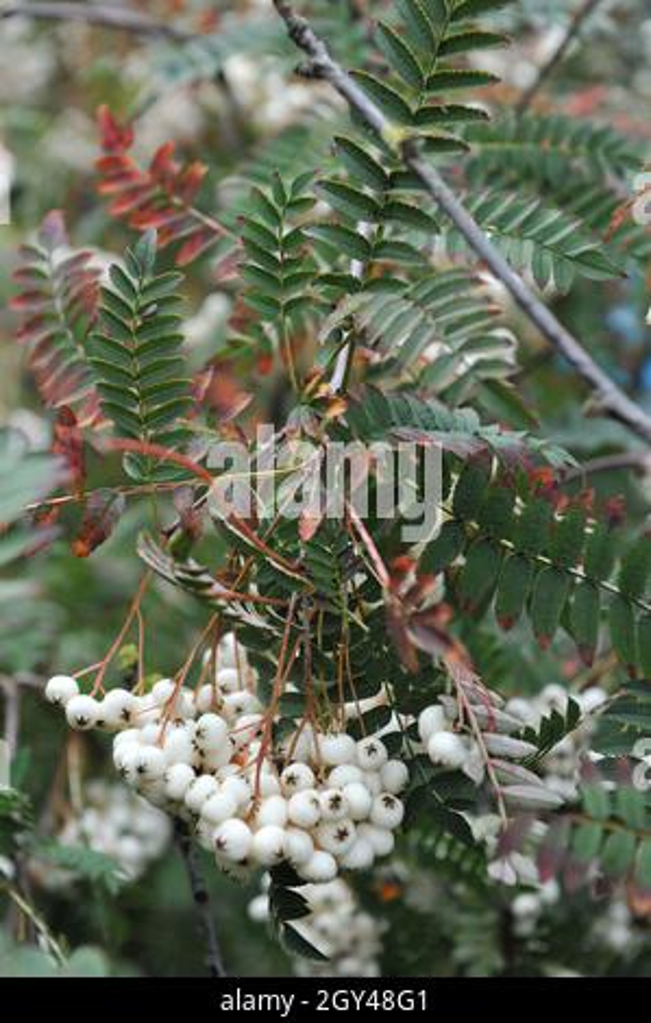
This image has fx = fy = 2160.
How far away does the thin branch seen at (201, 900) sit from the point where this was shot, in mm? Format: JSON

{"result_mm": 623}

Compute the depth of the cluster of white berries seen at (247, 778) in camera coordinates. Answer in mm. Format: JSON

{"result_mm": 506}

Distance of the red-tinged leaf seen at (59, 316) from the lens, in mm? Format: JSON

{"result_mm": 619}

